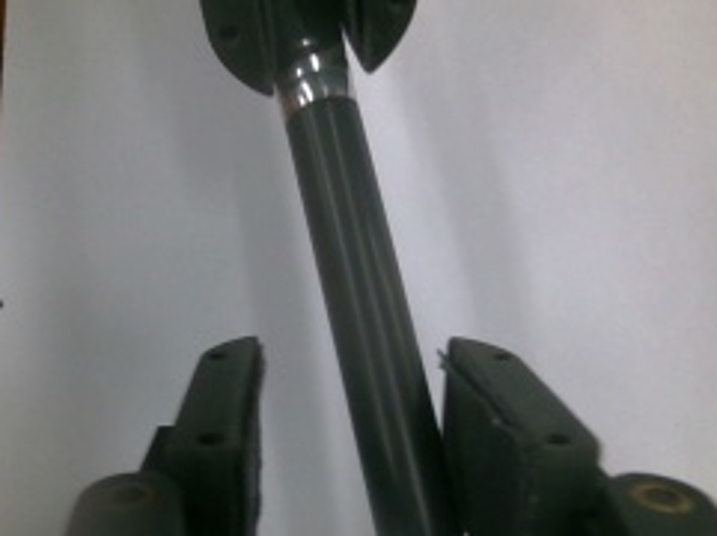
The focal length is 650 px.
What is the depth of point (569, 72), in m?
0.16
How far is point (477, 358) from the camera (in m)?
0.09
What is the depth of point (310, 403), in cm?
15.2
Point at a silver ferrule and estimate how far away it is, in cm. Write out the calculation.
Location: (316, 75)
Opposite edges: (279, 92), (347, 69)
Apparent span = √((347 - 279)² + (92 - 69)²) = 72 px
Physical span ≈ 1.1 cm
Distance = focal length × physical span / apparent span = 650 × 1.1 / 72 = 9.9 cm
